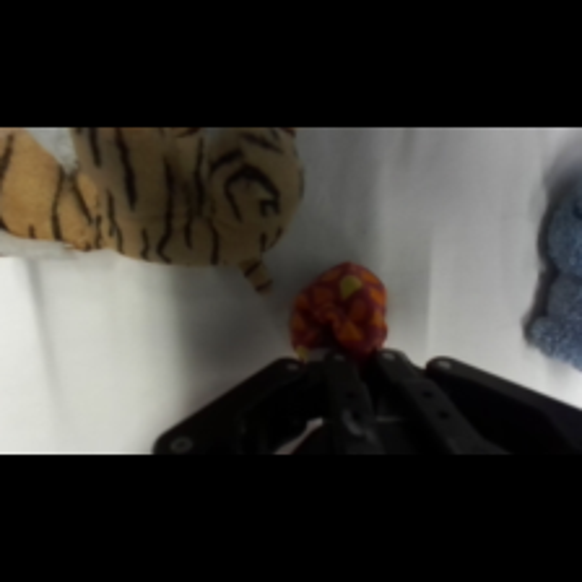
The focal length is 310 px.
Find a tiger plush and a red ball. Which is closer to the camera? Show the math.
Tiger plush: pixel (157, 188), depth: about 10.5 cm
Red ball: pixel (341, 310), depth: about 14.1 cm
Depths: 10.5 < 14.1
Closer: tiger plush
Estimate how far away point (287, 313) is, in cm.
17.9
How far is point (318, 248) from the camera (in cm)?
17.6
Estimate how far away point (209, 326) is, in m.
0.174
